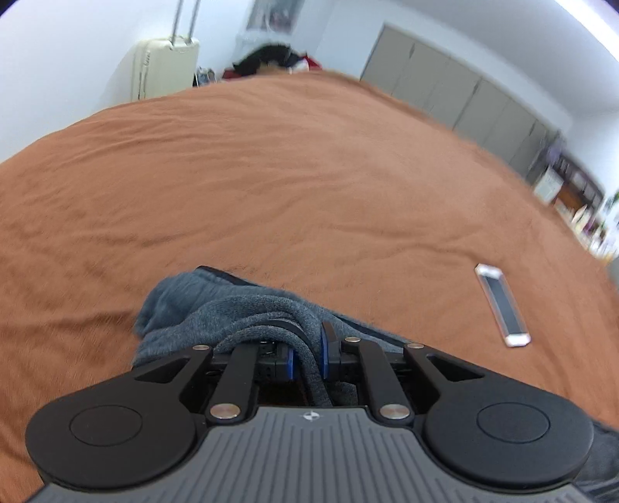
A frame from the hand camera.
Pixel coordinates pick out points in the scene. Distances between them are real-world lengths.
Input: Kindly provide the distance between the spot at pixel x=142, y=130 and the spot at pixel x=514, y=302.
Output: About 65.5 centimetres
Input: Give me the range from the camera to the spot at pixel x=517, y=119.
Output: About 230.3 centimetres
Input: Let me know the depth of the spot at pixel x=514, y=302.
Output: About 38.7 centimetres
Input: Tell me if the spot at pixel x=452, y=249 is beyond 20 centimetres from the camera. Return a boolean.
Output: True
Input: how far is it the spot at pixel x=422, y=40 to the spot at pixel x=362, y=294
Output: About 339.5 centimetres
Input: Note to self: check how much farther the spot at pixel x=422, y=40 is from the camera than the spot at pixel x=286, y=126.
Output: About 181.8 centimetres
Input: Could you estimate how much farther the spot at pixel x=142, y=130 is from the camera than the spot at pixel x=362, y=294?
Output: About 5.6 centimetres
